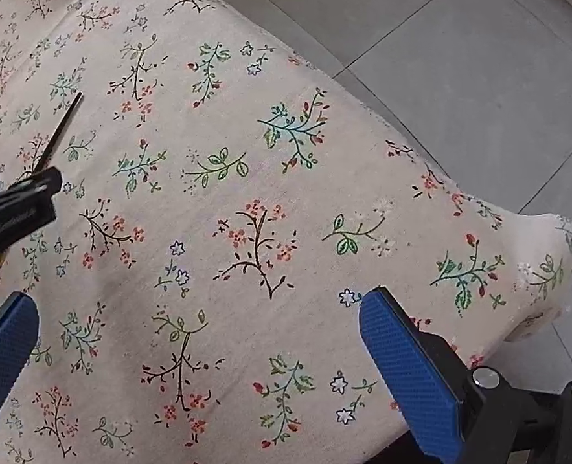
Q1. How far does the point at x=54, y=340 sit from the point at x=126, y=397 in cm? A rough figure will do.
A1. Roughly 8 cm.

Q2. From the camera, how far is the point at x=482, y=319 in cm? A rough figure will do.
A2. Roughly 19 cm.

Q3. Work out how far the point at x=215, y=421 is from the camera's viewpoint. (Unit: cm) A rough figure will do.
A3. Roughly 22 cm.

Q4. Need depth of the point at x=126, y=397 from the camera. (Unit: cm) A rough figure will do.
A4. Roughly 23 cm.

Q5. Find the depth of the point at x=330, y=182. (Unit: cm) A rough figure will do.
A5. Roughly 23 cm.

